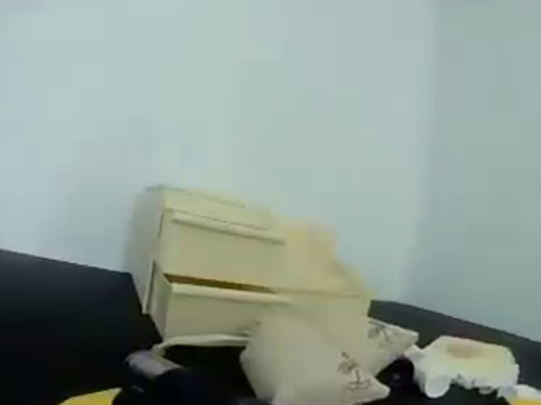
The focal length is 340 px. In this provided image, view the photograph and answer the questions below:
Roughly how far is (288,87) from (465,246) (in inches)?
22.98

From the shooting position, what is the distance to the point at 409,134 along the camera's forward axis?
0.89 m

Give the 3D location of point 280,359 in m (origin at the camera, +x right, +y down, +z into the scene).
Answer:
(0.004, 0.101, 0.205)

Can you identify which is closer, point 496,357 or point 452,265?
point 496,357

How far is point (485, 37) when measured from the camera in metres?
0.81

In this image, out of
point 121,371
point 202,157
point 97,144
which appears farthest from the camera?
point 202,157

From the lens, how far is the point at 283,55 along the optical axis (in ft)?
2.29

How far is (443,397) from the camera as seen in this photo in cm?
24.3

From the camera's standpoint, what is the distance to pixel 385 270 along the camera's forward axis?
2.824 feet

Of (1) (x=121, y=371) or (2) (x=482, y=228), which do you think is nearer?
(1) (x=121, y=371)

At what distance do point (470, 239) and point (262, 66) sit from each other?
64.9cm

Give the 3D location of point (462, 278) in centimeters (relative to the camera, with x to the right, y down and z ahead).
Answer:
(48.7, 18.5, 75.8)

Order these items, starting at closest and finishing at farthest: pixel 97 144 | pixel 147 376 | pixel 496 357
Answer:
pixel 147 376 < pixel 496 357 < pixel 97 144

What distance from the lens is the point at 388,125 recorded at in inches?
33.25

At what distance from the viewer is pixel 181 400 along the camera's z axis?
15.6 cm

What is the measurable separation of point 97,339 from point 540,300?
2.667 ft

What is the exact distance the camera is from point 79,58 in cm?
51.5

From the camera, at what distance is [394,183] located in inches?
33.91

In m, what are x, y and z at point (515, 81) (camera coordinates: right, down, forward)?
(0.636, -0.354, 0.707)

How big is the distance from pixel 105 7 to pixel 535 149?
98.8 cm

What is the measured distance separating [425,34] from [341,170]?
587 mm

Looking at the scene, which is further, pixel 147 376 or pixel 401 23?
pixel 401 23

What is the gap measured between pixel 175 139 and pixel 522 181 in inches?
30.63
